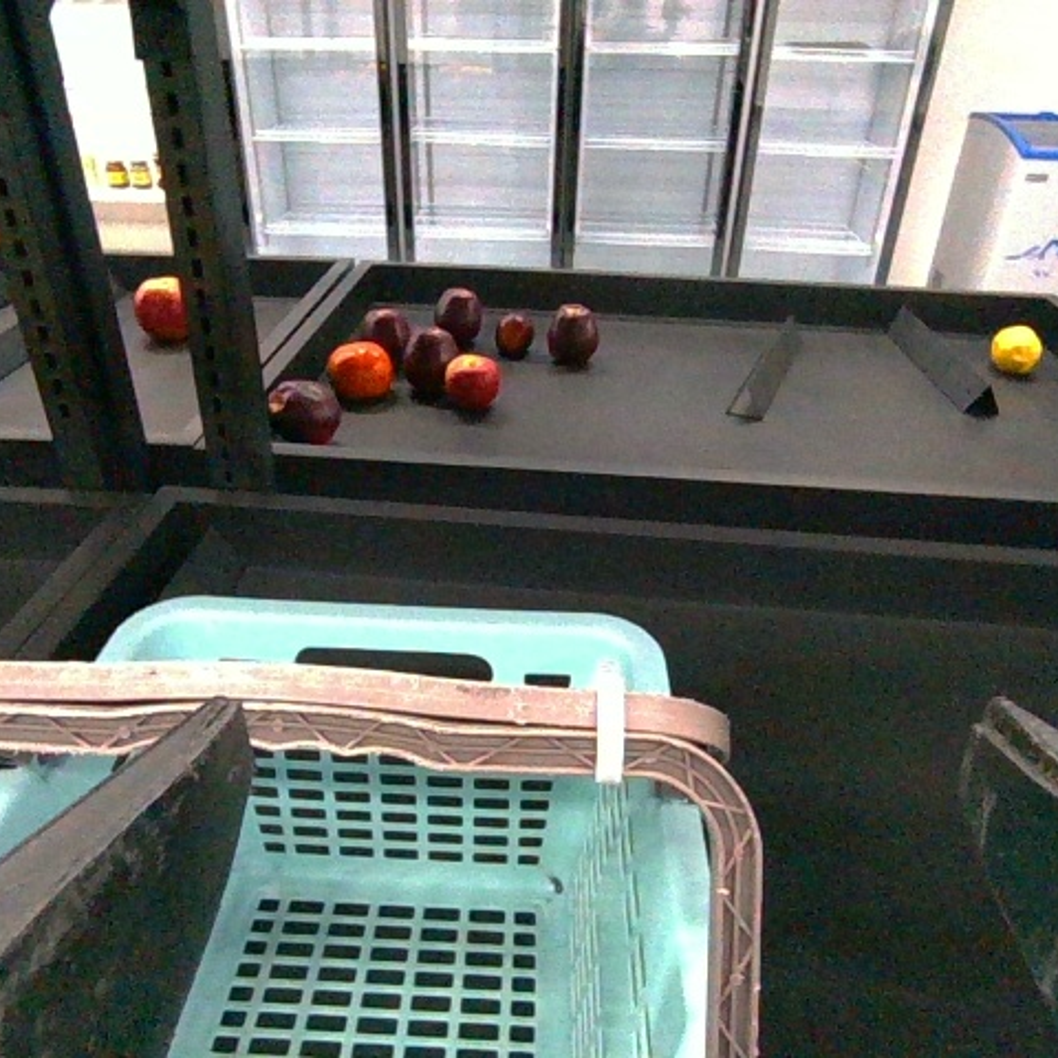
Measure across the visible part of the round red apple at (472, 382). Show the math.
True size ≈ 7.2 cm
Endpoints: (472, 355), (472, 411)
Apparent size = 411 - 355 = 56 px
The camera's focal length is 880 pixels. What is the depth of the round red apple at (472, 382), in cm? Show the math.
Distance from the camera = focal length · true size / apparent size = 880 · 7.2 / 56 = 113.1 cm
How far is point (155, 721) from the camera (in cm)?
25.3
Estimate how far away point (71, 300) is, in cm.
76.8
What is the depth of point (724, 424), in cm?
115.9
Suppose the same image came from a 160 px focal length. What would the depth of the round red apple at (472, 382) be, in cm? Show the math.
Distance from the camera = focal length · true size / apparent size = 160 · 7.2 / 56 = 20.6 cm
